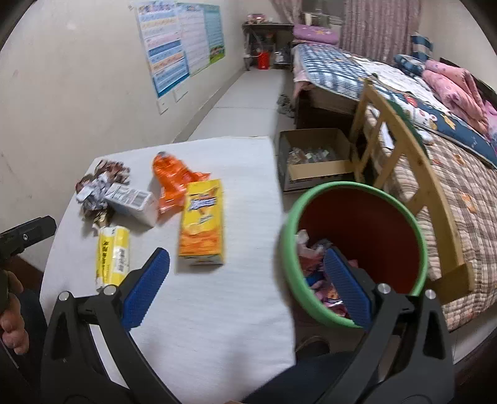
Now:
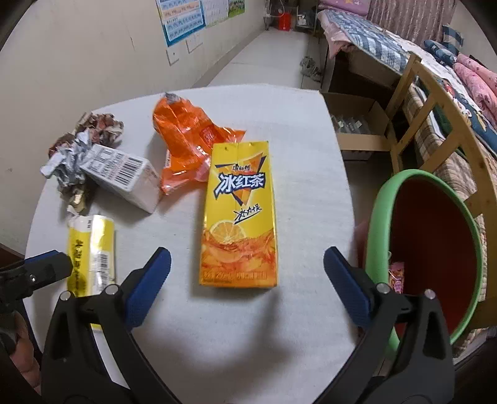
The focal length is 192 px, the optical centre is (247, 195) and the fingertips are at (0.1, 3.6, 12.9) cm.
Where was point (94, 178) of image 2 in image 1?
[114, 205]
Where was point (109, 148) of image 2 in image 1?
[125, 185]
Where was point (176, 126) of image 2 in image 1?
[166, 172]
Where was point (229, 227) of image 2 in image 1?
[195, 226]
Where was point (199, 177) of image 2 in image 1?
[181, 203]
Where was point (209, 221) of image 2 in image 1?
[185, 224]
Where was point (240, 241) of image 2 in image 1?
[200, 232]
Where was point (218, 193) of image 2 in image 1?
[190, 210]
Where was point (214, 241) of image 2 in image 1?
[187, 233]
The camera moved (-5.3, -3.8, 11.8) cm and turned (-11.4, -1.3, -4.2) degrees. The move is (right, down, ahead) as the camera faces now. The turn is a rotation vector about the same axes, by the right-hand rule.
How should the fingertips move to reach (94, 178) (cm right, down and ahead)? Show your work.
In image 1: (114, 205)
Lens distortion: too large to triangulate
Estimated depth ≈ 17.0 cm
Right of the camera ≈ -17.7 cm
Down from the camera ≈ -2.0 cm
From the fingertips = (right, down, depth) - fingertips = (-17.7, -2.0, 17.0) - (0.1, 3.6, 12.9) = (-17.8, -5.6, 4.1) cm
Is that point where the fingertips would close? no
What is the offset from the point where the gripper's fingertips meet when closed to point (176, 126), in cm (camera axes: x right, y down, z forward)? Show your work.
In image 1: (166, 172)
Lens distortion: small
Without the rotation = (166, 172) rotated by (11.4, 1.3, 4.2) degrees = (171, 126)
Shift in x = 171 - 176 = -5 px, too small to triangulate
Estimated depth ≈ 17.7 cm
Right of the camera ≈ -7.2 cm
Down from the camera ≈ -7.1 cm
From the fingertips = (right, down, depth) - fingertips = (-7.2, -7.1, 17.7) - (0.1, 3.6, 12.9) = (-7.3, -10.7, 4.8) cm
Is that point where the fingertips would close? no
